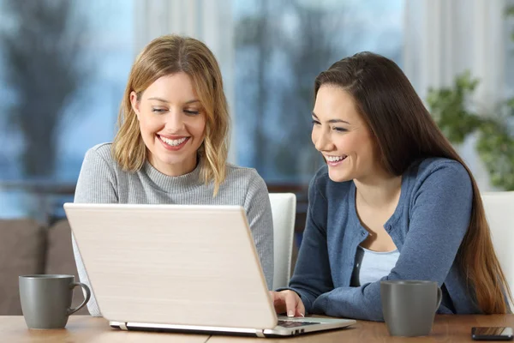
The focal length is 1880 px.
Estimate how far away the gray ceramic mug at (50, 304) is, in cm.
318.0
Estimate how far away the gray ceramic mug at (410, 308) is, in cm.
305.4
